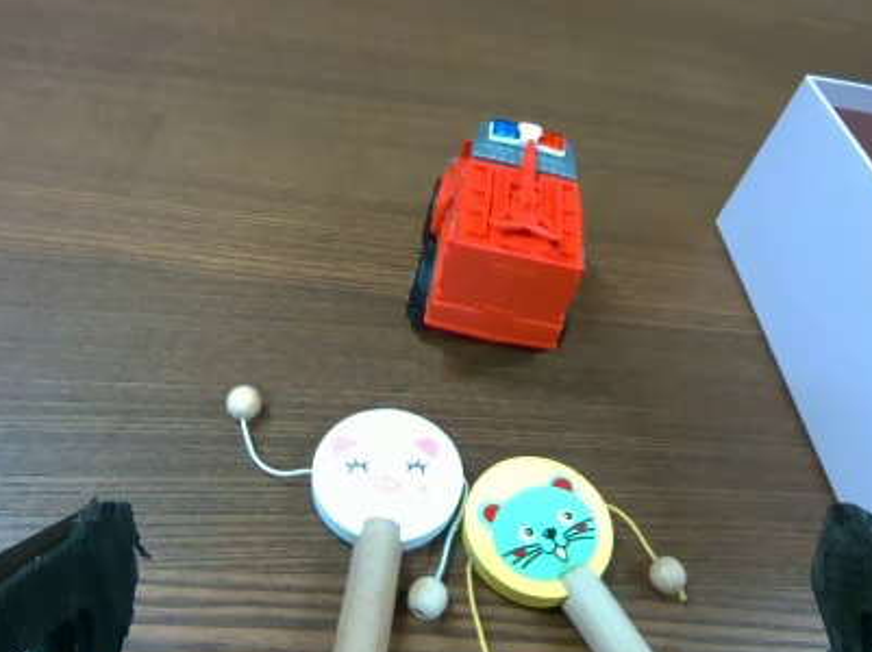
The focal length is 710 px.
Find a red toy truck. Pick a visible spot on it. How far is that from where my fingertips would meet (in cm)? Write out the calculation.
Where the fingertips would meet: at (471, 538), depth ~ 9.5 cm
Red toy truck: at (501, 268), depth ~ 23.6 cm
Forward = object depth - fingertip depth = 23.6 - 9.5 = 14.1 cm
Right of the fingertips ~ 0.8 cm
Down from the fingertips ~ -4.0 cm
Straight-line distance = sqrt(forward**2 + right**2 + down**2) = sqrt(14.1**2 + 0.8**2 + (-4.0)**2) = 14.7 cm
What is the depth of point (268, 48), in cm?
40.1
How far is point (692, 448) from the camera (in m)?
0.274
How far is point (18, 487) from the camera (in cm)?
21.2
